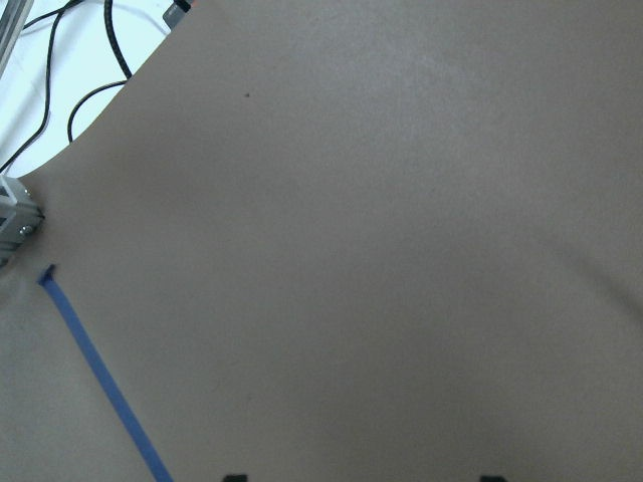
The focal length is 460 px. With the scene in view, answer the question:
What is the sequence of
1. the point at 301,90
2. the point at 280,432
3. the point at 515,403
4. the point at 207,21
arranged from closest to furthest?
the point at 515,403
the point at 280,432
the point at 301,90
the point at 207,21

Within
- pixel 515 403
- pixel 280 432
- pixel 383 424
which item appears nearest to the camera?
pixel 515 403

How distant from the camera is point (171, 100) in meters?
0.302

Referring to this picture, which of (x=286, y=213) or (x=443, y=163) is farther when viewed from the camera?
(x=286, y=213)

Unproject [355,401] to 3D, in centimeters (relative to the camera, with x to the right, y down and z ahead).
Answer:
(1.7, 8.3, 23.7)

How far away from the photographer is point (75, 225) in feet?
1.030

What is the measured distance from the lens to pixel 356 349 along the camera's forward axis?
0.789 ft

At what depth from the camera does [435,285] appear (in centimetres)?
23.0

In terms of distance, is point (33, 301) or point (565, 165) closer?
point (565, 165)

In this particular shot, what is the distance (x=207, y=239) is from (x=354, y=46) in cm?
14.1

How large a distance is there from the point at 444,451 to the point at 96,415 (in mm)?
212

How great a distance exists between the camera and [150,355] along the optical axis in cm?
28.2

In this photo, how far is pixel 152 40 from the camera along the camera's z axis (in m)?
0.448

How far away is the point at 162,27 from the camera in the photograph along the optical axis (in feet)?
1.465

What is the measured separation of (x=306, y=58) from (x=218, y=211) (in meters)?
0.104

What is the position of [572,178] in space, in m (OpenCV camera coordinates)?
(0.118, -0.029, 0.219)

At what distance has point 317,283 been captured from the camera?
0.253 meters

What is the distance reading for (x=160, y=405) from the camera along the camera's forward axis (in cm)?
27.6

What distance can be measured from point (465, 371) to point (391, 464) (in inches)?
2.35

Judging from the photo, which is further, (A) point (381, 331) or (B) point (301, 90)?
(B) point (301, 90)

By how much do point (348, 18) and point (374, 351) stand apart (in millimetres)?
188

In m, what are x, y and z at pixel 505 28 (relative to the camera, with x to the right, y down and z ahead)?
(0.094, -0.108, 0.238)

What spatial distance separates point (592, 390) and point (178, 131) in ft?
0.876
